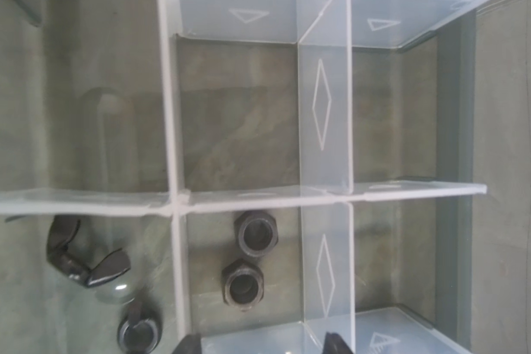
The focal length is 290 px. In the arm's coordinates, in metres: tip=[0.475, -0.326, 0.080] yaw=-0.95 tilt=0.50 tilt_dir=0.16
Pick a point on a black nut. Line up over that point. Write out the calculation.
Black nut: at (243, 280)
Going straight down, the gripper lands at: (234, 285)
Error right in the picture ~ 0.005 m
Error up in the picture ~ 0.002 m
Picture right, in the arm's axes = (cos(yaw), sin(yaw)) = (cos(-0.95), sin(-0.95)) = (0.582, -0.813)
Picture up, in the arm's axes = (-sin(yaw), cos(yaw)) = (0.813, 0.582)
Move = error right * picture right + error up * picture up = 0.005 * (0.582, -0.813) + 0.002 * (0.813, 0.582) = (0.005, -0.003) m
New position = tip + move = (0.475, -0.326) + (0.005, -0.003) = (0.480, -0.329) m
Distance to move = sqrt(0.005**2 + (-0.003)**2) = 0.006 m
Lined up before moving (within 0.02 m)? 0.006 < 0.02, so yes
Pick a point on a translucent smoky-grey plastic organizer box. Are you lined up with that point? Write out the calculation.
Translucent smoky-grey plastic organizer box: at (197, 66)
Going straight down, the gripper lands at: (234, 285)
Error right in the picture ~ -0.018 m
Error up in the picture ~ 0.104 m
Picture right, in the arm's axes = (cos(yaw), sin(yaw)) = (cos(-0.95), sin(-0.95)) = (0.582, -0.813)
Picture up, in the arm's axes = (-sin(yaw), cos(yaw)) = (0.813, 0.582)
Move = error right * picture right + error up * picture up = -0.018 * (0.582, -0.813) + 0.104 * (0.813, 0.582) = (0.074, 0.075) m
New position = tip + move = (0.475, -0.326) + (0.074, 0.075) = (0.549, -0.251) m
Distance to move = sqrt(0.074**2 + 0.075**2) = 0.105 m
Lined up (within 0.02 m)? 0.105 >= 0.02, so no
